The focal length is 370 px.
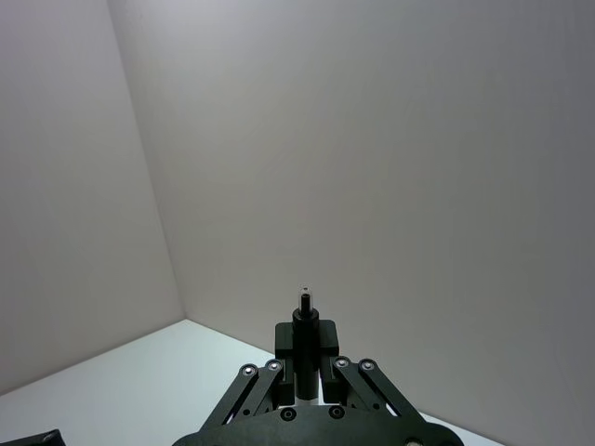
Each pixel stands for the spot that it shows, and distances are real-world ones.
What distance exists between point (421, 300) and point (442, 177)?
0.458 feet

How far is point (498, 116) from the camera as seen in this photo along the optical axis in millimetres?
305

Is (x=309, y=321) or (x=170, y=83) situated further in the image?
(x=170, y=83)

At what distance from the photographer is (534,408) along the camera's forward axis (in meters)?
0.328

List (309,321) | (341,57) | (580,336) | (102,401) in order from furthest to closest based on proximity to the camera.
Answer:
(102,401), (341,57), (580,336), (309,321)

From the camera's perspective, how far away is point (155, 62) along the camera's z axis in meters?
0.665

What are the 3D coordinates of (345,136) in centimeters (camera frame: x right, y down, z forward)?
(5.3, -10.1, 42.3)

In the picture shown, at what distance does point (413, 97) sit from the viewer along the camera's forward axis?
1.159 ft

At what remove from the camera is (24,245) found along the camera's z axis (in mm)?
627

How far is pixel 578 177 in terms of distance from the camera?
0.273m

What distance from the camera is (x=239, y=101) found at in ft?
1.763

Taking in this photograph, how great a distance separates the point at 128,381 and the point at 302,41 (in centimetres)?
57.4

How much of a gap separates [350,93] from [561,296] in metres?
0.278

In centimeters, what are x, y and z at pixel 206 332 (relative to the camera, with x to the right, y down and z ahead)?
(-18.1, 21.4, 71.3)

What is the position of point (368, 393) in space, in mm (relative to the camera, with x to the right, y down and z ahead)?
(24, 59, 126)

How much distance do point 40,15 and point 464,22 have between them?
0.684 meters

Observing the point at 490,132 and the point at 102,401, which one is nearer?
the point at 490,132

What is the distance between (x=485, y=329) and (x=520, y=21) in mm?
270

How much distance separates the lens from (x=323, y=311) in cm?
52.5

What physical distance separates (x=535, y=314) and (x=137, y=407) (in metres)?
0.524

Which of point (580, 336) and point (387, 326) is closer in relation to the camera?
point (580, 336)

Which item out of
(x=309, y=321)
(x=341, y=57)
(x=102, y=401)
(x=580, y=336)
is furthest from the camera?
(x=102, y=401)

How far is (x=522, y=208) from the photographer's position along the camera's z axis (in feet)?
1.006
